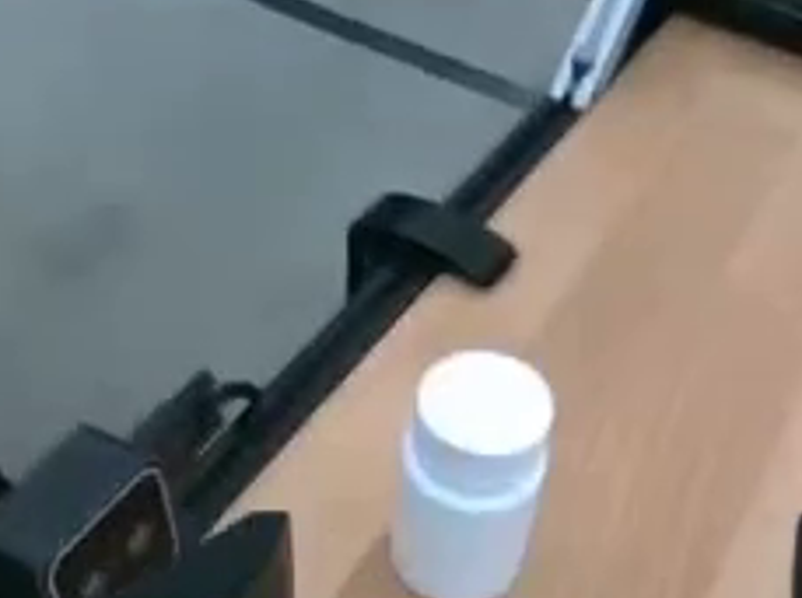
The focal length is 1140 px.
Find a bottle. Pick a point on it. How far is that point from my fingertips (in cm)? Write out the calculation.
Where the fingertips would meet: at (535, 554), depth ≈ 10.9 cm
Bottle: at (474, 445), depth ≈ 28.2 cm
Forward = object depth − fingertip depth = 28.2 − 10.9 = 17.3 cm
Right of the fingertips ≈ 0.2 cm
Down from the fingertips ≈ 0.2 cm
Distance = √(forward² + right² + down²) = √(17.3² + 0.2² + 0.2²) = 17.3 cm
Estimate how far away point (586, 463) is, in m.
0.369
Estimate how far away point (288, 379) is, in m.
0.384
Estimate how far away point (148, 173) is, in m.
1.769
